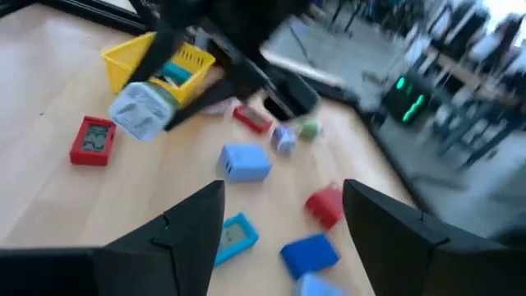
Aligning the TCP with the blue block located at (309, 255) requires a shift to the right.
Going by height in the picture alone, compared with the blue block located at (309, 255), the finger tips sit higher.
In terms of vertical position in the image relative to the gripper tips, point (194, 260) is further down.
